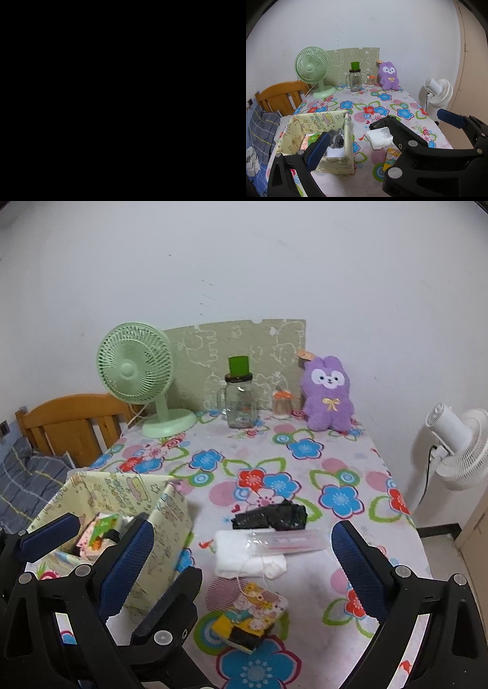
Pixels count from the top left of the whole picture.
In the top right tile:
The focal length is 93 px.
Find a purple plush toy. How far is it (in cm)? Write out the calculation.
Position in the image: (389, 77)
Endpoints: (377, 76), (397, 76)
Apparent span = 397 - 377 = 20 px
Actual span ~ 13.5 cm
Distance from the camera = focal length * actual span / apparent span = 93 * 13.5 / 20 = 62.8 cm
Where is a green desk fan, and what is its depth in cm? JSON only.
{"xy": [312, 70], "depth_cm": 40.0}
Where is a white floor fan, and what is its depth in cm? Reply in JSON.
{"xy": [438, 92], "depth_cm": 63.5}
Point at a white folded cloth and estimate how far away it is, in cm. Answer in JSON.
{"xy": [379, 139], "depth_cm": 25.7}
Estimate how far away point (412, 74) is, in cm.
73.5
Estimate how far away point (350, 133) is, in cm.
22.1
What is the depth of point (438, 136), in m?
0.279
